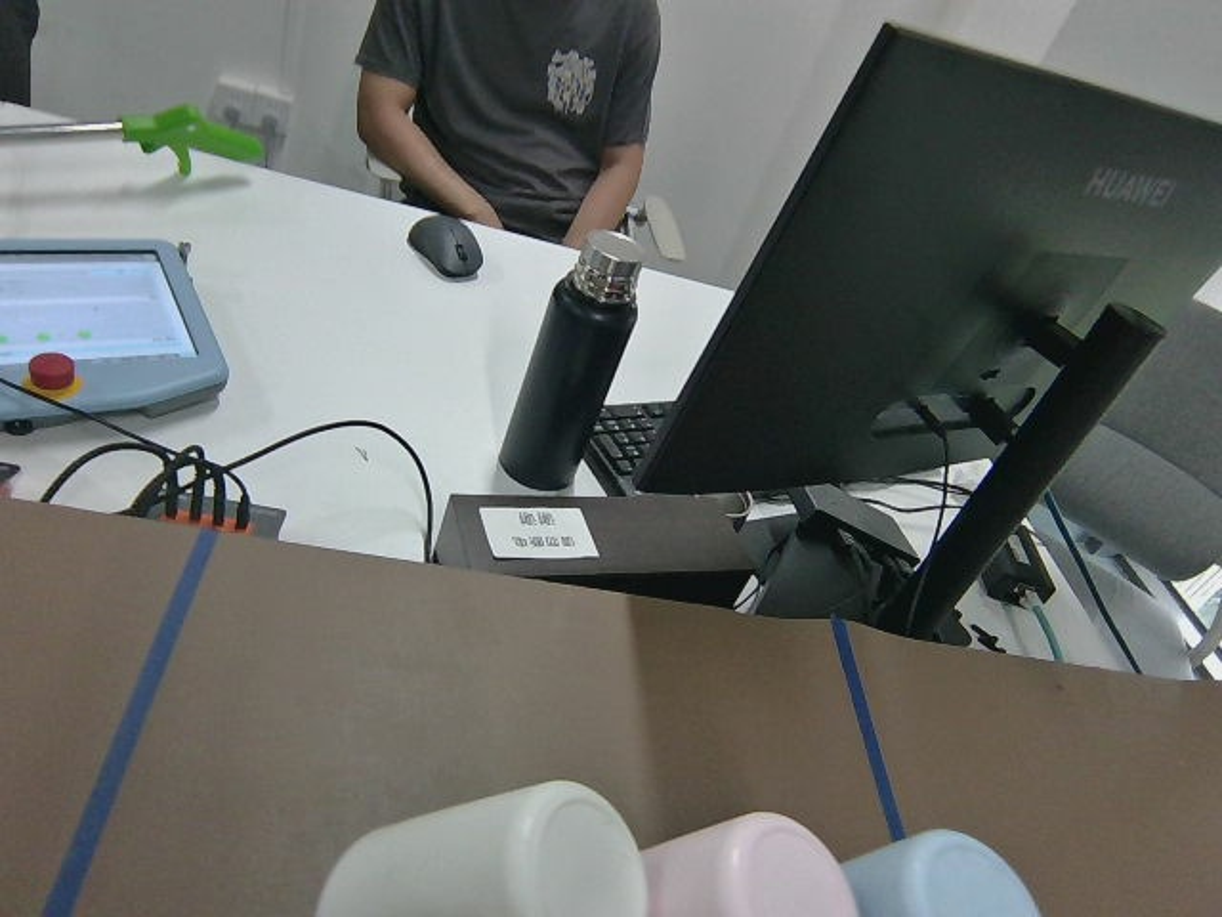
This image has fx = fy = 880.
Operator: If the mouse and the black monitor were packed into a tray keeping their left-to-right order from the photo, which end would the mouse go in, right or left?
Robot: Left
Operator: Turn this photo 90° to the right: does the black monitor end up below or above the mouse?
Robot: Below
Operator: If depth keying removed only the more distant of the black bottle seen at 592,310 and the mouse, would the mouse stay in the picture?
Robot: No
